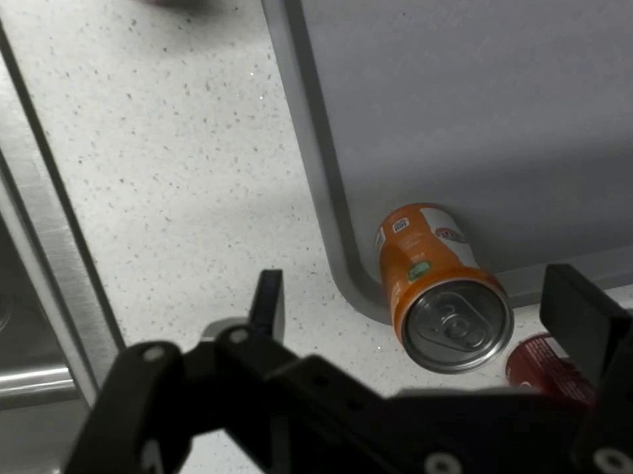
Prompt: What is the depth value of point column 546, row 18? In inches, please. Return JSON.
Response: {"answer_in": 10.8}

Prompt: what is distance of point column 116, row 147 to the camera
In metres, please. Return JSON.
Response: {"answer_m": 0.304}

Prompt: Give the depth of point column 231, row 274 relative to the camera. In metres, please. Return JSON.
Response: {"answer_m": 0.336}

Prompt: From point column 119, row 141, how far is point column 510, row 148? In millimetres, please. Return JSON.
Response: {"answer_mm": 245}

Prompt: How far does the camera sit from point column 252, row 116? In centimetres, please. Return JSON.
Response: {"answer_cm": 29.6}

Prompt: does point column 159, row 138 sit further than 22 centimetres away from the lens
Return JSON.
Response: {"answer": true}

